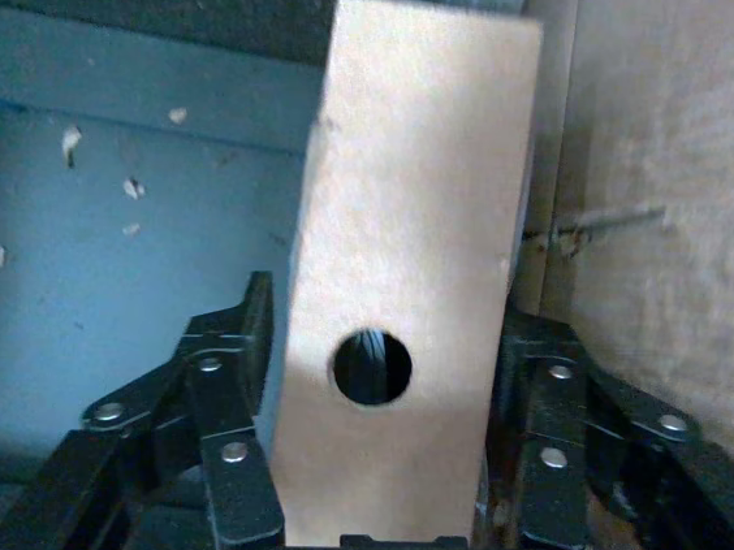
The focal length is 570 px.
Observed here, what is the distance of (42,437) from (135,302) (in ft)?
0.24

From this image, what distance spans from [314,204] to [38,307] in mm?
178

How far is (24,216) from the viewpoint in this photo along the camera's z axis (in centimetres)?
23.6

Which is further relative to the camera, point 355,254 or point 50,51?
point 50,51

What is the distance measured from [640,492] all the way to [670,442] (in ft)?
0.04

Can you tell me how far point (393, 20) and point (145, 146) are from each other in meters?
0.15

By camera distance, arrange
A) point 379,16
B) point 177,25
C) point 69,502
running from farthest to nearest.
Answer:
1. point 177,25
2. point 379,16
3. point 69,502

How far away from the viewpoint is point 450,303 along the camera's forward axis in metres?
0.12

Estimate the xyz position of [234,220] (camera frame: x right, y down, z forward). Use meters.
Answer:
(-0.059, -0.024, 0.249)

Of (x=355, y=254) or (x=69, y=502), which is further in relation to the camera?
(x=355, y=254)

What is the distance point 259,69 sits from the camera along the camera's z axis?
234 mm

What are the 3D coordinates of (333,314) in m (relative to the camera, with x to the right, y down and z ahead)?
(-0.007, 0.009, 0.124)

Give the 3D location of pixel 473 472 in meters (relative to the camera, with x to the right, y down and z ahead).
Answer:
(0.023, 0.044, 0.126)

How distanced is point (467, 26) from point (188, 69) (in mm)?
144

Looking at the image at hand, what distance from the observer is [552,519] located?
81 mm

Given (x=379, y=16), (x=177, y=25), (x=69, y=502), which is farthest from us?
(x=177, y=25)

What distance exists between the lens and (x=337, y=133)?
0.405 feet

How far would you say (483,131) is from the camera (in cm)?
12.5

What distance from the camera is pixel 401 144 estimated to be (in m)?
0.12

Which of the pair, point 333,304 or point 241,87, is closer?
point 333,304

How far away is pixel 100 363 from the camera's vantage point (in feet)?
0.81

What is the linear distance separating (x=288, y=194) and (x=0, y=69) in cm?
12.4

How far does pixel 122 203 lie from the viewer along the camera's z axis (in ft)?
0.79
